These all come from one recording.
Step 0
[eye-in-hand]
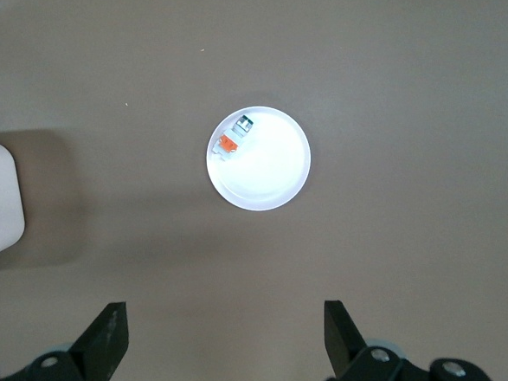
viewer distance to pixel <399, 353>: 66 centimetres
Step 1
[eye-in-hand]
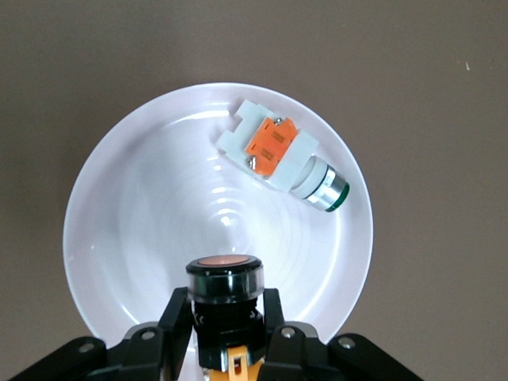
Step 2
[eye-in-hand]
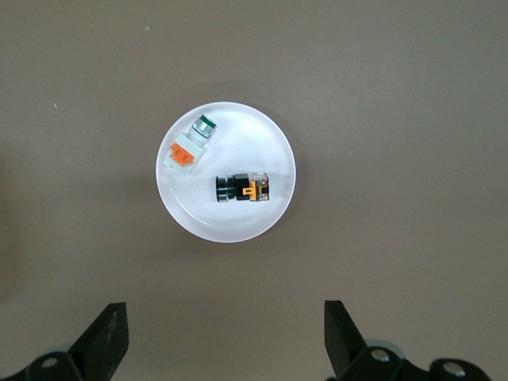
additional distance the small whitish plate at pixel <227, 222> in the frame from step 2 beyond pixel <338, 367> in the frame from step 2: 34 centimetres
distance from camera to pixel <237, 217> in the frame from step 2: 46 centimetres
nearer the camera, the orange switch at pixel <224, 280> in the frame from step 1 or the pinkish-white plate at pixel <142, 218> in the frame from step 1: The orange switch
